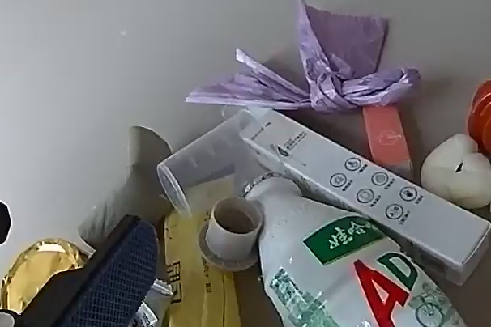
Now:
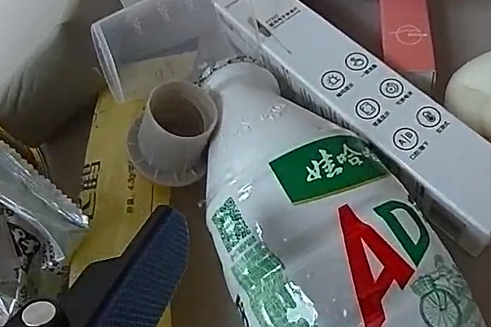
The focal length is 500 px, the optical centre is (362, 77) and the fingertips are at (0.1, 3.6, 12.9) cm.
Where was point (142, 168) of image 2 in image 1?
[213, 261]
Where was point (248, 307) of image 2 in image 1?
out of view
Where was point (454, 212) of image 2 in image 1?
[437, 256]
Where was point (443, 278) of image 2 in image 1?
[430, 295]
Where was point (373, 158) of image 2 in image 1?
[373, 227]
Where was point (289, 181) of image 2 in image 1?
[318, 251]
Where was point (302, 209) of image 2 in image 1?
[329, 267]
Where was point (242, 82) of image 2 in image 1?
[275, 191]
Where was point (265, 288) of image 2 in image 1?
[314, 324]
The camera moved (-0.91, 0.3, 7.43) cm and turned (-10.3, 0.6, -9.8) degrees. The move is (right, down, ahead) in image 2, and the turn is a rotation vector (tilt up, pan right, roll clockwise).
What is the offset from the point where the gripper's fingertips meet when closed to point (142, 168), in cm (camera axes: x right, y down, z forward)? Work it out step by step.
Match in image 1: (213, 261)
Lens distortion: large, but it has little effect on this depth
Corrected for the turn = (213, 261) rotated by (10.3, -0.6, 9.8) degrees = (193, 138)
Shift in x = 193 - 142 = 51 px
Pixels from centre = 193 - 362 = -169 px
Depth = (focal length · move right - pixels from centre · move ahead) / shift = (500 · (-0.91) - (-169) · 7.43) / 51 = (-455 - (-1255.67)) / 51 = 800.67 / 51 = 15.7 cm
Right of the camera ≈ -7.6 cm
Down from the camera ≈ 3.1 cm
Offset = (right, down, depth) - fingertips = (-7.6, 3.1, 15.7) - (0.1, 3.6, 12.9) = (-7.7, -0.5, 2.8) cm
Between the fingers? no
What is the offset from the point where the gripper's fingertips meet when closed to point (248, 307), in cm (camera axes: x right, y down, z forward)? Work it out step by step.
Match in image 1: out of view, so can't triangulate
Estimated depth ≈ 13.3 cm
Right of the camera ≈ -3.4 cm
Down from the camera ≈ 6.8 cm
Offset = (right, down, depth) - fingertips = (-3.4, 6.8, 13.3) - (0.1, 3.6, 12.9) = (-3.5, 3.2, 0.4) cm
Between the fingers? no
